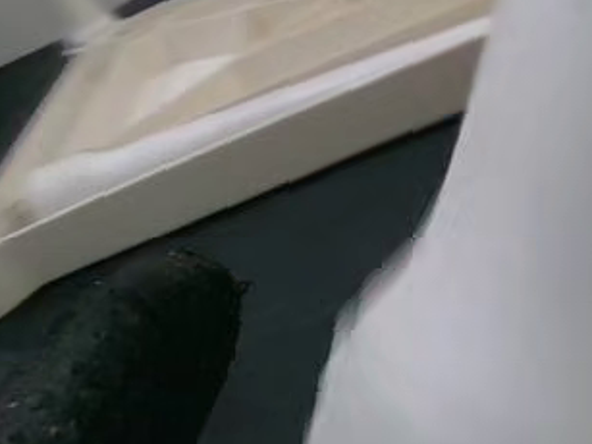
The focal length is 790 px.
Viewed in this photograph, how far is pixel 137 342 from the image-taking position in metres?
0.08

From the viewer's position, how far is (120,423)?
7.4 cm

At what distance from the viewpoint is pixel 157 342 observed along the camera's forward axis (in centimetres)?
8.4

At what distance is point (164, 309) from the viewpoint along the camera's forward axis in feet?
0.29

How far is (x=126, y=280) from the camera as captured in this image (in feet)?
0.28

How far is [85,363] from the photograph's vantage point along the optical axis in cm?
7.5

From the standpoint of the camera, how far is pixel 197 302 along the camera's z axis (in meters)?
0.10

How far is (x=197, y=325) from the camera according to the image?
3.68 inches

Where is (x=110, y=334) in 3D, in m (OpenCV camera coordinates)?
(-0.017, 0.011, 0.079)

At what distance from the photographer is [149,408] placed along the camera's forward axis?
0.259 feet
